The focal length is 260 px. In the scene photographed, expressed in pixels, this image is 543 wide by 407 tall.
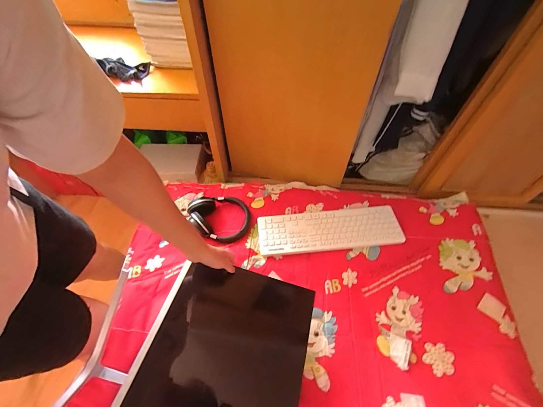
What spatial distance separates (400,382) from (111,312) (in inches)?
25.36

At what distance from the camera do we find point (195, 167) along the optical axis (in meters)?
1.271

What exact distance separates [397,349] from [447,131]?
0.649 meters

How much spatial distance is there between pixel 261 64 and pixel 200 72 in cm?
15.6

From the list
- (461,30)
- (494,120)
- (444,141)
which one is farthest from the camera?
(444,141)

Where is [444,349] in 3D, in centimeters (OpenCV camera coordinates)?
(41.6, 35.2, 62.9)

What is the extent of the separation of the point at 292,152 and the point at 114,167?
0.693 m

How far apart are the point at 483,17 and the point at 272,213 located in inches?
26.41

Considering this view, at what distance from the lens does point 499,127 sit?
2.372ft

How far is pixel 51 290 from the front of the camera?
1.804 ft

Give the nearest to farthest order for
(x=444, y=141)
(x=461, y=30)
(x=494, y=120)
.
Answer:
(x=461, y=30) < (x=494, y=120) < (x=444, y=141)

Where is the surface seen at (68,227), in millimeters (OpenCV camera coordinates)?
(-457, 54, 588)

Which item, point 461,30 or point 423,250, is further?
point 423,250

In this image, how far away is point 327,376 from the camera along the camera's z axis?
1.973 ft

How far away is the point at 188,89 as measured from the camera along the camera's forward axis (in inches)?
36.80

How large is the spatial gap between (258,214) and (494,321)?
0.678 m

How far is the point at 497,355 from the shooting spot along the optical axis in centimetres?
60.9

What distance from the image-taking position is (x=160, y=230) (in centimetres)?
46.6

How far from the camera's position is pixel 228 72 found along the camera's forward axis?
2.579 feet

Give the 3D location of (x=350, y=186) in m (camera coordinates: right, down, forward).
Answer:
(0.305, -0.066, 1.007)

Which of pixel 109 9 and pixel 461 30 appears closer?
pixel 461 30

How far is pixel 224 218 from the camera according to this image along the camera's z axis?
822 mm

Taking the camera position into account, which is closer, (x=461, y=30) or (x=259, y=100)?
(x=461, y=30)
